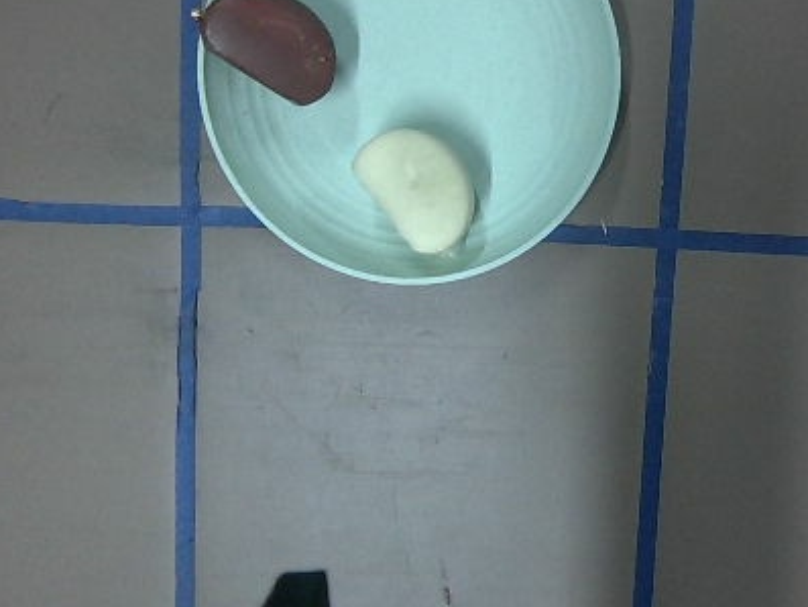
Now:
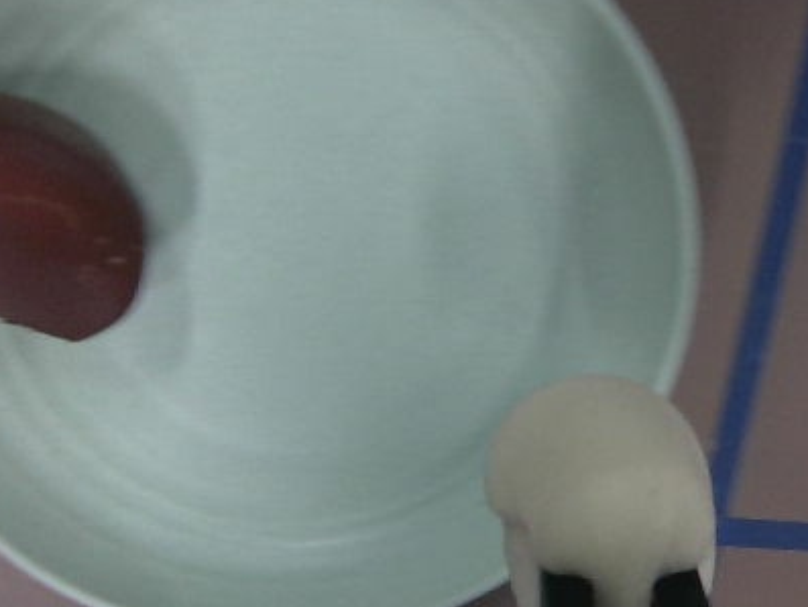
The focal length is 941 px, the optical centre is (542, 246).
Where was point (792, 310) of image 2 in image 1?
[696, 93]
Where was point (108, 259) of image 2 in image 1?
[318, 58]
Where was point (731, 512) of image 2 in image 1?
[680, 226]
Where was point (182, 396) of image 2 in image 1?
[354, 159]
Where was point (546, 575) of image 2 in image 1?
on the gripper
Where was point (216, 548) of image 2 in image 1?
[375, 243]
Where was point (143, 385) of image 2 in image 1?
[334, 153]
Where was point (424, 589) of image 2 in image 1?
[488, 255]
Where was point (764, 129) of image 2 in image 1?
out of view
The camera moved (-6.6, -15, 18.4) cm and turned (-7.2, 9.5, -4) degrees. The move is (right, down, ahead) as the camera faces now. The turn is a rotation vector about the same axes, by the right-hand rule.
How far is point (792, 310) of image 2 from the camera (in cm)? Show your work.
Match in image 1: (696, 93)
Lens distortion: small
With the camera's turn undone = (696, 93) rotated by (7.2, -9.5, 4) degrees = (555, -23)
Shift in y = -23 - 310 = -333 px
Pixels from centre = -23 - 246 = -269 px
Depth = (focal length * move down - pixels from centre * move ahead) / shift = (941 * (-15) - (-269) * 18.4) / (-333) = (-14115 - (-4949.6)) / (-333) = -9165.4 / (-333) = 27.5 cm
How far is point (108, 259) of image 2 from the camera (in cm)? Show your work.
Match in image 1: (318, 58)
Lens distortion: small
With the camera's turn undone = (318, 58) rotated by (7.2, -9.5, 4) degrees = (153, -106)
Shift in y = -106 - 259 = -365 px
Pixels from centre = -106 - 246 = -352 px
Depth = (focal length * move down - pixels from centre * move ahead) / shift = (941 * (-15) - (-352) * 18.4) / (-365) = (-14115 - (-6476.8)) / (-365) = -7638.2 / (-365) = 20.9 cm
